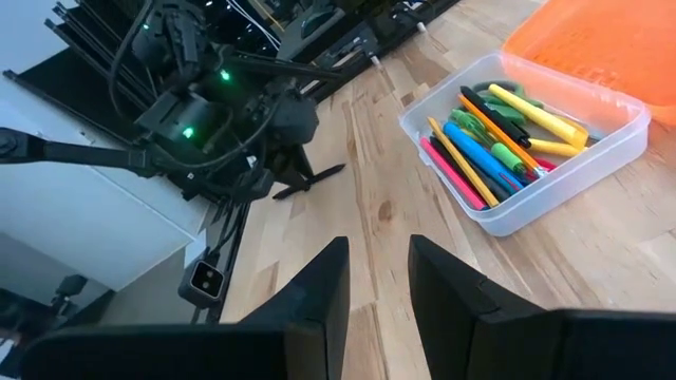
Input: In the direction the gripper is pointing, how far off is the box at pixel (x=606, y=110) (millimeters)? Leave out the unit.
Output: 160
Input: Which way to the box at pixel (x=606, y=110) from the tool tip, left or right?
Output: right
